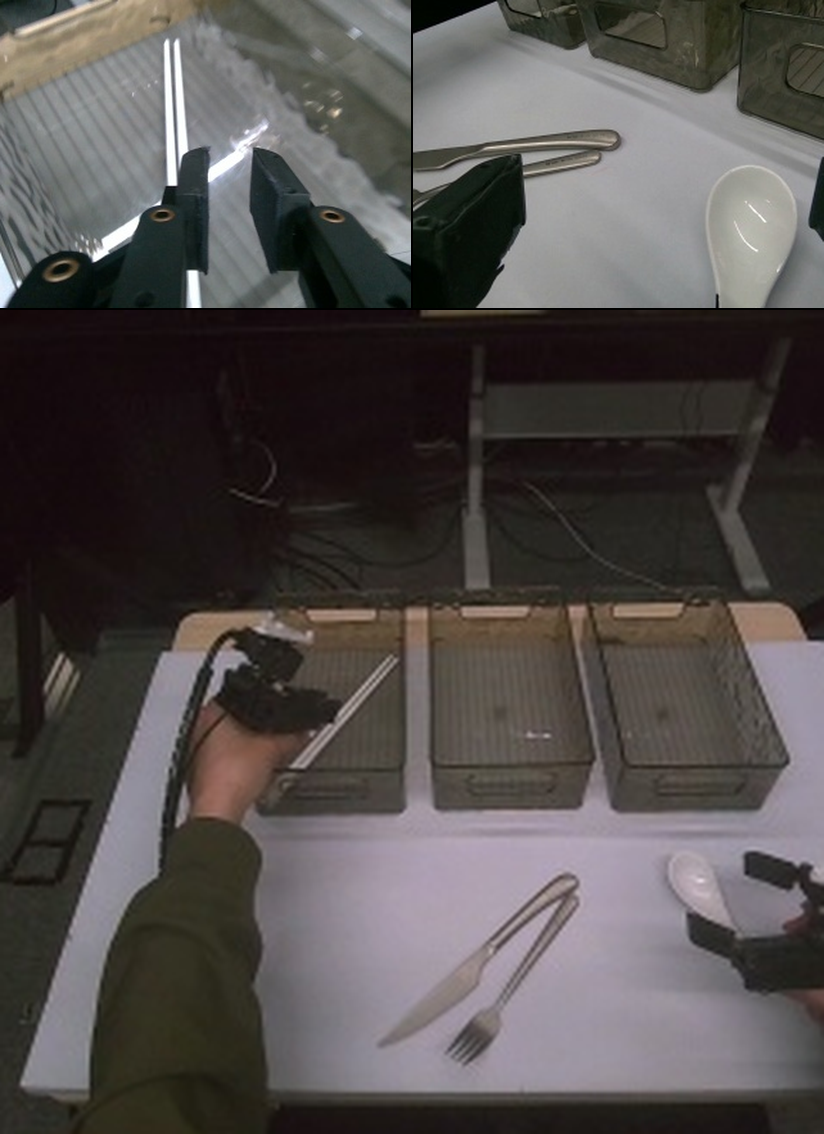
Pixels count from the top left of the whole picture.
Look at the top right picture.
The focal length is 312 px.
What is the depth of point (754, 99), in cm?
21.2
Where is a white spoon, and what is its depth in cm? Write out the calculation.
Pixel: (751, 228)
Edges: (707, 239), (793, 239)
Span in the image = 793 − 707 = 86 px
Physical span ≈ 3.8 cm
Distance = focal length × physical span / span in the image = 312 × 3.8 / 86 = 13.8 cm
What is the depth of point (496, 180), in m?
0.07
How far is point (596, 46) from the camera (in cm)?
31.6
